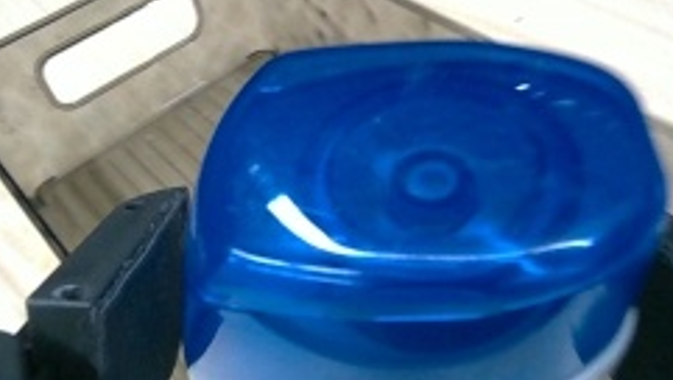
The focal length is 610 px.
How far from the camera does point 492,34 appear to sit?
333 millimetres

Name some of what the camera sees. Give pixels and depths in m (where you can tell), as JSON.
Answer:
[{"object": "rounded blue cap", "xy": [423, 205]}, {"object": "translucent smoky-brown plastic bin", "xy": [12, 79], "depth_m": 0.259}]

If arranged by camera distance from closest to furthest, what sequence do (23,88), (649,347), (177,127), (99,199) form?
(649,347)
(23,88)
(99,199)
(177,127)

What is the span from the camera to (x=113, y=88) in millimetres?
294

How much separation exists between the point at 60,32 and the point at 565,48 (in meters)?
0.249

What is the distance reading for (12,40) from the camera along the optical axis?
0.252m

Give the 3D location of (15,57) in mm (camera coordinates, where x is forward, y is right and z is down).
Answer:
(255, -138, -57)

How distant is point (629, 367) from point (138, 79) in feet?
0.880

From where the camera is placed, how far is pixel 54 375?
66 mm

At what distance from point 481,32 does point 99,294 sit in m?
0.306

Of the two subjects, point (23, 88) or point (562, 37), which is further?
point (562, 37)

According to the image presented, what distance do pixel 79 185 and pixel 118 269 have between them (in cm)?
24.3

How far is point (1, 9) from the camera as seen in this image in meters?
0.413

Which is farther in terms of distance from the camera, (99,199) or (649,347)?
(99,199)

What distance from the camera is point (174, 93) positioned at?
0.320 m

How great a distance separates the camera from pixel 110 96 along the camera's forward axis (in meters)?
0.295

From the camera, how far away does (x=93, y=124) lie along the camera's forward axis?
0.296 metres

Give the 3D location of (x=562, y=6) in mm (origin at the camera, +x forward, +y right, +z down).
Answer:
(342, 127, -103)
